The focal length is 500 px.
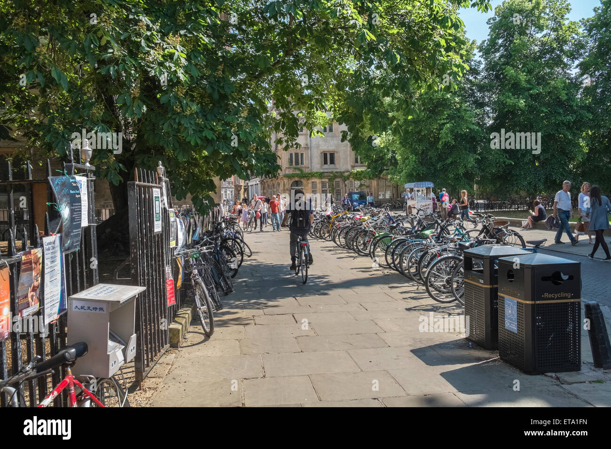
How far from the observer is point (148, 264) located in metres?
5.08

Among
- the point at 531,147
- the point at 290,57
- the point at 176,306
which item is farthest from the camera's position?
the point at 531,147

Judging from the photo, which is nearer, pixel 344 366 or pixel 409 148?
pixel 344 366

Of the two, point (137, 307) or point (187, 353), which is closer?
point (137, 307)

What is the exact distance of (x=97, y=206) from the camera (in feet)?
67.2

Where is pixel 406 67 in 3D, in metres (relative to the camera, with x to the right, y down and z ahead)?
(2.01, -3.13, 9.91)

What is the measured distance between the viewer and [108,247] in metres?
12.9

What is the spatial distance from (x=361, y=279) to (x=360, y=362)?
5.11 m

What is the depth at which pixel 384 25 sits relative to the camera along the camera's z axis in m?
10.0

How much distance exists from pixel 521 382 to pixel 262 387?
240cm

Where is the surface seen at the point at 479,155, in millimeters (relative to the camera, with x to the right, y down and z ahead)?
(10881, -4314, 31109)

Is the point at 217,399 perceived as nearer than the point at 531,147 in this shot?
Yes

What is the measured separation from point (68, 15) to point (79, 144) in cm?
204

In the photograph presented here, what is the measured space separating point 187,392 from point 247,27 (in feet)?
27.8

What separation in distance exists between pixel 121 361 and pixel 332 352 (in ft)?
8.57

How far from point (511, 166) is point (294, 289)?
88.3 ft

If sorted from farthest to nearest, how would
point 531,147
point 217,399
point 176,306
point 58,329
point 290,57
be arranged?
point 531,147
point 290,57
point 176,306
point 217,399
point 58,329

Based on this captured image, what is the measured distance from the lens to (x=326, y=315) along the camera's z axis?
7.29 metres

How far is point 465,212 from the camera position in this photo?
19.9 meters

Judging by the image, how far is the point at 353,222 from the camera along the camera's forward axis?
15375mm

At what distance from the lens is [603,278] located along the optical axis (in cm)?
938

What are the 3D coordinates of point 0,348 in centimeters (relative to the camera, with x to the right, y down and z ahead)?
(-167, 68, 271)

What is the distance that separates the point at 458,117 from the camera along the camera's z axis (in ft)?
98.2
